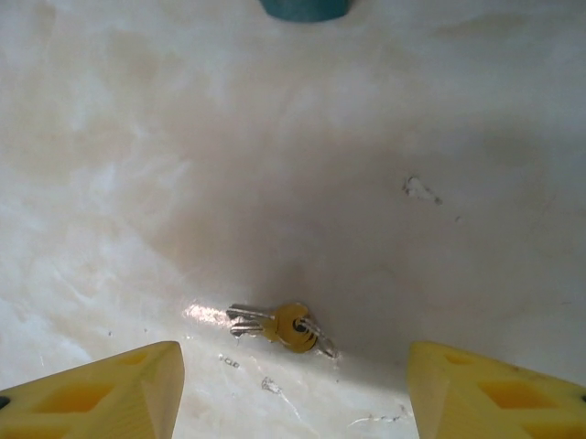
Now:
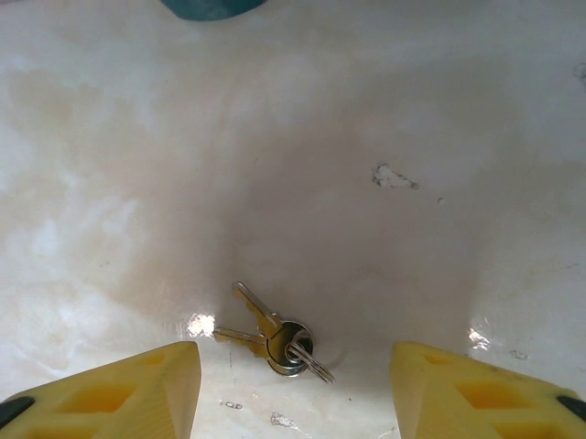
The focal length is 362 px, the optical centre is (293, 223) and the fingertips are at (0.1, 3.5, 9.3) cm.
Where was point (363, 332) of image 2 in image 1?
[364, 321]
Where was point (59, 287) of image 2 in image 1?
[104, 223]
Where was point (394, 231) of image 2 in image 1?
[411, 237]
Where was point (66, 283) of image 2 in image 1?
[111, 221]
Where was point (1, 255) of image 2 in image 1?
[63, 184]
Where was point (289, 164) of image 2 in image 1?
[333, 159]
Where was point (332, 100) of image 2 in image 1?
[383, 112]
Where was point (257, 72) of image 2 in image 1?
[323, 75]
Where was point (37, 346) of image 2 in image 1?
[72, 271]
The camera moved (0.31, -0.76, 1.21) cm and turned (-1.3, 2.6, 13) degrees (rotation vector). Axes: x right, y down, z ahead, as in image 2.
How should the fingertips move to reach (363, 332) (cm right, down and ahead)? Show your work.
Same point in image 1: (364, 321)
Lens distortion: small
Corrected for the turn = (364, 321) rotated by (1.3, -2.6, -13) degrees = (366, 295)
Parallax in y = 295 − 332 = -37 px
Pixels from centre = 295 − 223 = 72 px
Depth = (focal length × move down − pixels from centre × move ahead) / parallax = (362 × (-0.76) − 72 × 1.21) / (-37) = (-275.12 − 87.12) / (-37) = -362.24 / (-37) = 9.8 cm
Right of the camera = (x − centre x) × depth / focal length = (363 − 293) × 9.8 / 362 = 1.9 cm
Down from the camera = (y − centre y) × depth / focal length = (332 − 223) × 9.8 / 362 = 3.0 cm
Offset = (right, down, depth) − fingertips = (1.9, 3.0, 9.8) − (0.1, 3.5, 9.3) = (1.8, -0.5, 0.5) cm
Between the fingers? maybe
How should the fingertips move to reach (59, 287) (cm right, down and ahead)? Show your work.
Same point in image 1: (104, 223)
Lens distortion: small, but the parallax is too slight for a reliable depth
Depth ≈ 11.9 cm
Right of the camera = (x − centre x) × depth / focal length = (59 − 293) × 11.9 / 362 = -7.7 cm
Down from the camera = (y − centre y) × depth / focal length = (287 − 223) × 11.9 / 362 = 2.1 cm
Offset = (right, down, depth) − fingertips = (-7.7, 2.1, 11.9) − (0.1, 3.5, 9.3) = (-7.8, -1.4, 2.6) cm
Between the fingers? no
